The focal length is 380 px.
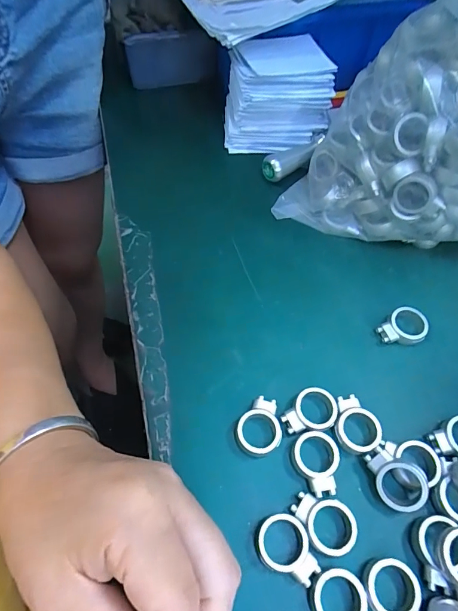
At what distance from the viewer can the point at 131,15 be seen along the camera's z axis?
1.258 feet

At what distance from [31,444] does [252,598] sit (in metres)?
0.133

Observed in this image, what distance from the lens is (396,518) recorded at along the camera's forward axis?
213 millimetres

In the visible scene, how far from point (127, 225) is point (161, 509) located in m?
0.230

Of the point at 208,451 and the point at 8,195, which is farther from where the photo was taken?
the point at 8,195

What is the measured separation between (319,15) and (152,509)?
379mm

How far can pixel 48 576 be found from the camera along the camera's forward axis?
14.4 centimetres

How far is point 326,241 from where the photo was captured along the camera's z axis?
0.313 meters

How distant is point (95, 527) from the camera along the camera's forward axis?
13.9 cm

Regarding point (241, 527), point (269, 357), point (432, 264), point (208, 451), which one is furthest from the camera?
point (432, 264)

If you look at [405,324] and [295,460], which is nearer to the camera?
[295,460]

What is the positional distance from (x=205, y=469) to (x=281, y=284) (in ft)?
0.463

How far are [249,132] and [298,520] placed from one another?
30.5 centimetres

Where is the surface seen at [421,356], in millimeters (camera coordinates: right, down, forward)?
(131, 34, 261)

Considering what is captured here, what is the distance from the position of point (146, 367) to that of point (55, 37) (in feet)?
1.035

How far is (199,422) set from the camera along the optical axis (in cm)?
23.6

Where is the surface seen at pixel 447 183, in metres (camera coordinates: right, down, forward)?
(0.140, -0.078, 0.246)

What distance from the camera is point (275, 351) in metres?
0.263

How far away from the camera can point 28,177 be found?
0.436m

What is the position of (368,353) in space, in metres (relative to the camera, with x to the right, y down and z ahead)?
(0.096, 0.033, 0.264)

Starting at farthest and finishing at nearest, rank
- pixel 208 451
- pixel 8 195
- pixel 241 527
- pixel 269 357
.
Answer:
pixel 8 195, pixel 269 357, pixel 208 451, pixel 241 527

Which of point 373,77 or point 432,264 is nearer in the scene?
point 373,77

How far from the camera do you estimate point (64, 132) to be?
404 mm
